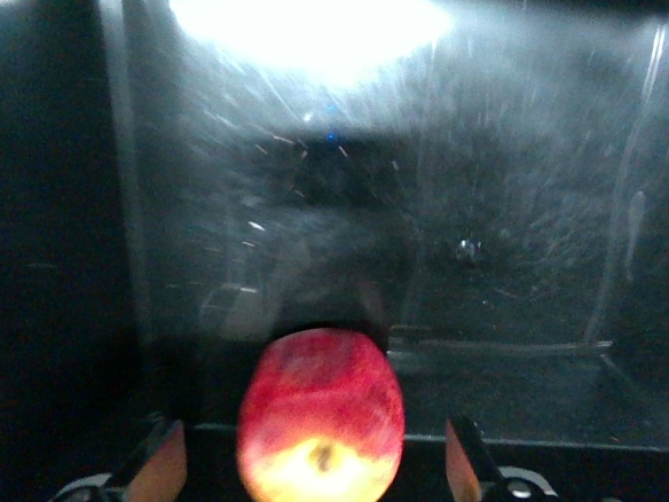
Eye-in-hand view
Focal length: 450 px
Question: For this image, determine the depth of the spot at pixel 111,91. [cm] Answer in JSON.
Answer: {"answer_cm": 18.3}

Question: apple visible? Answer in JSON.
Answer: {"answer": true}

